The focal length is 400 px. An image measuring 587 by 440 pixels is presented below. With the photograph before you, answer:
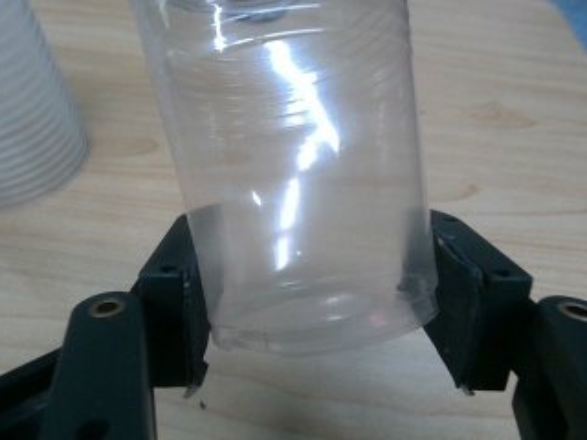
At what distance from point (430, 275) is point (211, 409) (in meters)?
0.092

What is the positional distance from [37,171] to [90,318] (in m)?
0.137

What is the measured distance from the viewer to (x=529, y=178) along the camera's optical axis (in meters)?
0.215

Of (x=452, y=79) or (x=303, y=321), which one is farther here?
(x=452, y=79)

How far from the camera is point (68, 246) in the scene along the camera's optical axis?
0.545ft

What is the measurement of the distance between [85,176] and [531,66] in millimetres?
295

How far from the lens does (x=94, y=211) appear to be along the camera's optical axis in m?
0.178

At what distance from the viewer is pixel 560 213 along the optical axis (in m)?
0.202

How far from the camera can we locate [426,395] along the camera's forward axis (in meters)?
0.144

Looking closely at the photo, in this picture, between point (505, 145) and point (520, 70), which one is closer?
point (505, 145)

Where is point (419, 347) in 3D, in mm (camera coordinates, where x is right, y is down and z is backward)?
(48, 49, -154)

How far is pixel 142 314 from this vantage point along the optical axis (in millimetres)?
66

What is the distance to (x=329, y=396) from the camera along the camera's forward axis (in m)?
0.140

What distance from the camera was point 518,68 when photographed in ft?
0.921

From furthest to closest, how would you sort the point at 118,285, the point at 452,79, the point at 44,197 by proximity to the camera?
the point at 452,79 > the point at 44,197 > the point at 118,285

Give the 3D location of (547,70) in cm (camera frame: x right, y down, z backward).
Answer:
(17.5, -10.3, -28.1)

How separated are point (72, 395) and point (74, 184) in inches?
6.44

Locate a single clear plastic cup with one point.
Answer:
(299, 175)
